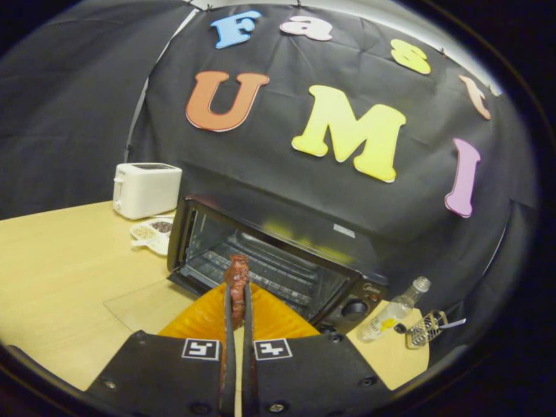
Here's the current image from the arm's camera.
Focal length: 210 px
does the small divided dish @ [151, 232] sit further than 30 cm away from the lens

Yes

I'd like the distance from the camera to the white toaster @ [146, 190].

Somewhere near 48.3 cm.

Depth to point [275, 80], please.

Looks like 56.9 cm.

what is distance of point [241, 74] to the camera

Around 57.6 cm.

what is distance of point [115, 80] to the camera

Somewhere near 48.2 cm.

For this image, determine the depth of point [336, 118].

Maybe 56.7 cm.

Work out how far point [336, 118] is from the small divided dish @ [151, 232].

Approximately 67.0 cm.

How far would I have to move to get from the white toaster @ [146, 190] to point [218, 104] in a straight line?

It's about 43.1 cm.

